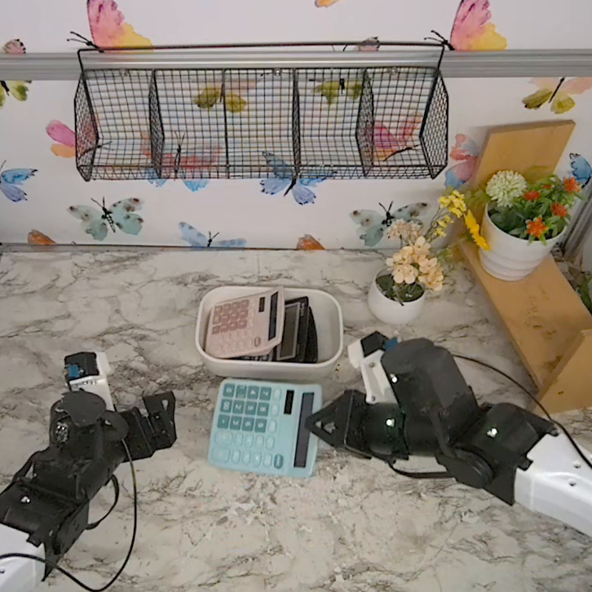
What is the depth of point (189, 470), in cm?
93.5
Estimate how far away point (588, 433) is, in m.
0.979
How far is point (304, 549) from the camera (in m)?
0.861
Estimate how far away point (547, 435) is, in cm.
55.4
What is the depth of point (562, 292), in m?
1.067
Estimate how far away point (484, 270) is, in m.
1.094
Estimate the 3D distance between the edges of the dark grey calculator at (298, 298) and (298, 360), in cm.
11.6
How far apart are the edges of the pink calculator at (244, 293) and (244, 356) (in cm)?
11.9
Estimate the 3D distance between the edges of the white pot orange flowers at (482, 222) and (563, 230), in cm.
12.4
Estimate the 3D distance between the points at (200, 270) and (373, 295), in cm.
34.3
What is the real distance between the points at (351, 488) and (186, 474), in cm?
25.0
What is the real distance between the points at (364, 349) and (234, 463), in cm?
22.3
